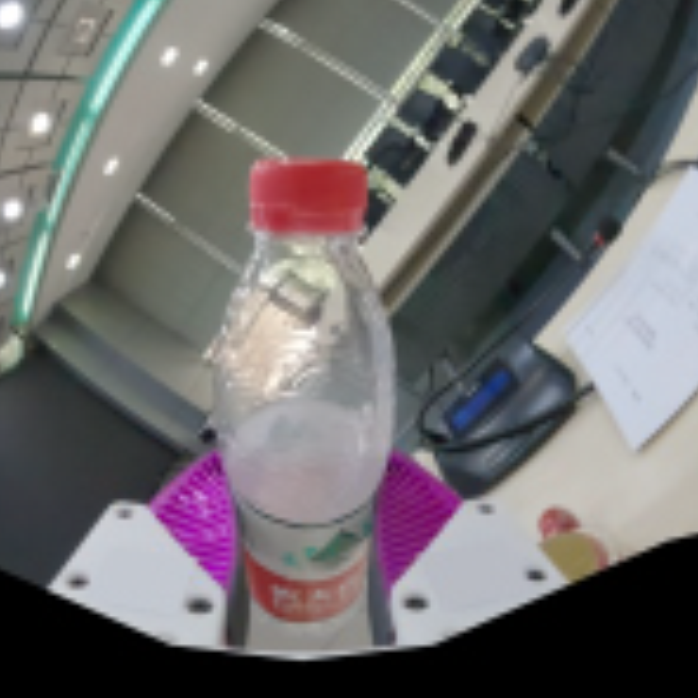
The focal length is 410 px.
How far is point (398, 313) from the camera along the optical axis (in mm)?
1908

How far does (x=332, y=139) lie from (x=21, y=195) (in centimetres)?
348.1

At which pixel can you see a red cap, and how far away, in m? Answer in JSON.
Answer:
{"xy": [313, 195], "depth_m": 0.085}

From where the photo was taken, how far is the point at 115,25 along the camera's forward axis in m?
1.807

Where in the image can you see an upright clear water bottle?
(304,398)

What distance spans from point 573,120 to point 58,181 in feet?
12.407

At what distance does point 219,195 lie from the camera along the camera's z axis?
178.37 inches

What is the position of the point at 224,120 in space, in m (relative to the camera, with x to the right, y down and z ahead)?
(-1.459, -2.698, 4.195)

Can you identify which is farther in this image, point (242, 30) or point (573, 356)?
point (242, 30)

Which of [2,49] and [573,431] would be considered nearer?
[573,431]

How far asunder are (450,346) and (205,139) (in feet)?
13.174

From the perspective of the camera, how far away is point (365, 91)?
13.847 ft

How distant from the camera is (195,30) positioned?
8.889ft

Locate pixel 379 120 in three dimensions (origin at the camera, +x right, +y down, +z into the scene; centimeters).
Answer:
(42.4, -269.0, 436.6)

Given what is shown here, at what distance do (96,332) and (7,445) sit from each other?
1793 mm

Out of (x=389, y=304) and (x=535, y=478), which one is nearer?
(x=535, y=478)

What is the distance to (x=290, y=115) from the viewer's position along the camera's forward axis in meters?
4.262

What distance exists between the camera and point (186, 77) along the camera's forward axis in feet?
10.820

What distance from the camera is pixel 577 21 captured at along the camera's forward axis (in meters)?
0.989
